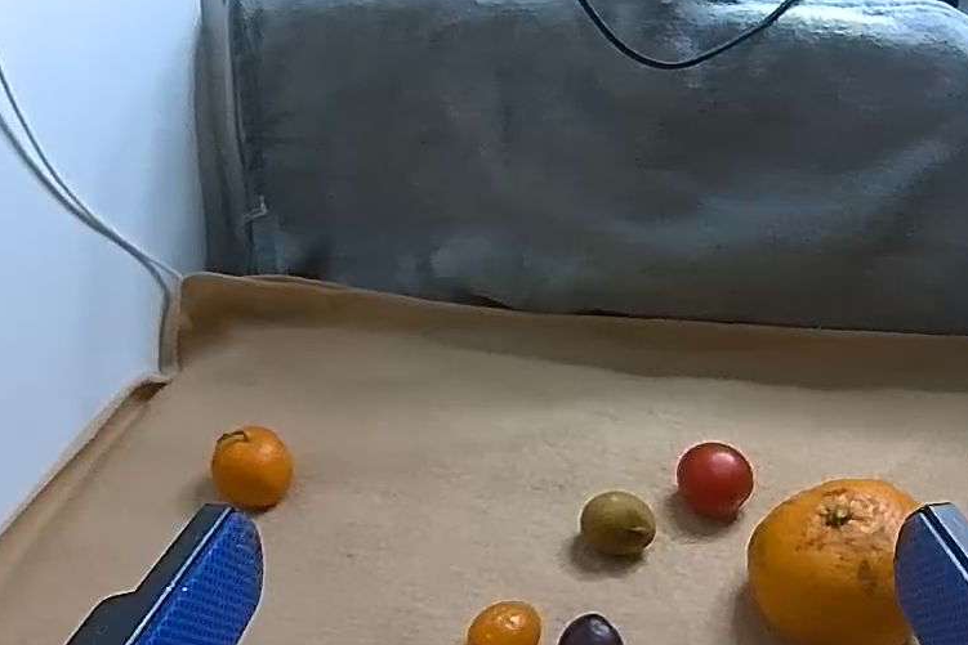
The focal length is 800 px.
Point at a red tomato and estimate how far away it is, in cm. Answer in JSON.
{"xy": [710, 479], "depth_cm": 32.5}
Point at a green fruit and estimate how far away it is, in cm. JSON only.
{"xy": [619, 523], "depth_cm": 30.4}
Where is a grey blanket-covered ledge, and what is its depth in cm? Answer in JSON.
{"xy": [785, 153], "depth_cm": 39.0}
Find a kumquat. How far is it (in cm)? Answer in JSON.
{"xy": [502, 634], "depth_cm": 25.6}
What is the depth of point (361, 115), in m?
0.416
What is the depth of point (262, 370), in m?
0.402
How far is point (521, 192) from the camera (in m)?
0.414
